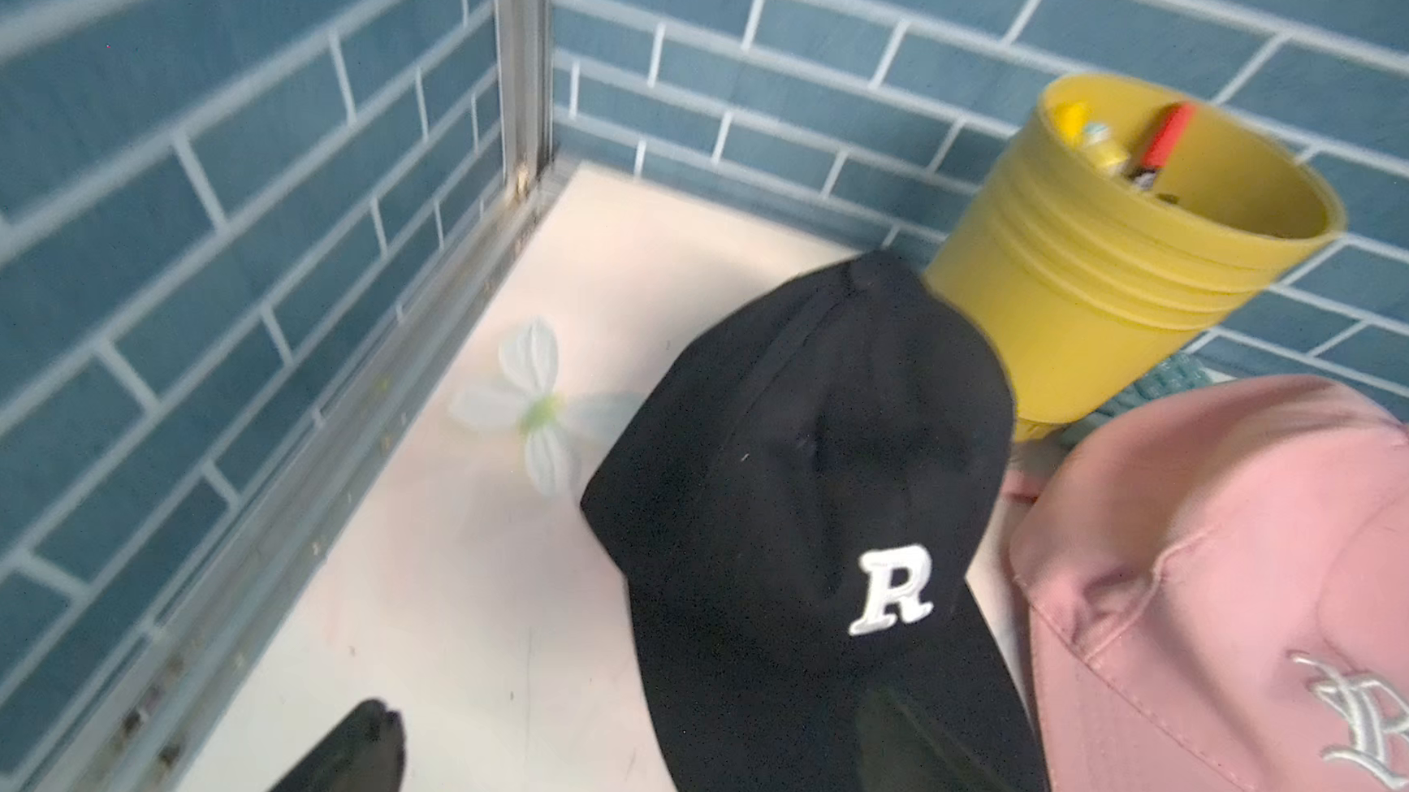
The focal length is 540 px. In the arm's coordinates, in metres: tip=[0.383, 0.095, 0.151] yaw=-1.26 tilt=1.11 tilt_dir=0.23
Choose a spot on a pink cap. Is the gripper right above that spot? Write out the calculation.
Pink cap: at (1217, 547)
Where the gripper would land: (568, 771)
Offset right in the picture ≈ 0.246 m
Offset up in the picture ≈ 0.066 m
Picture right, in the arm's axes = (cos(yaw), sin(yaw)) = (cos(-1.26), sin(-1.26)) = (0.306, -0.952)
Picture up, in the arm's axes = (-sin(yaw), cos(yaw)) = (0.952, 0.306)
Move = offset right × picture right + offset up × picture up = 0.246 × (0.306, -0.952) + 0.066 × (0.952, 0.306) = (0.138, -0.214) m
New position = tip + move = (0.383, 0.095) + (0.138, -0.214) = (0.521, -0.119) m
Distance to move = √(0.138² + (-0.214)²) = 0.255 m
Lined up (within 0.02 m)? 0.255 ≥ 0.02, so no
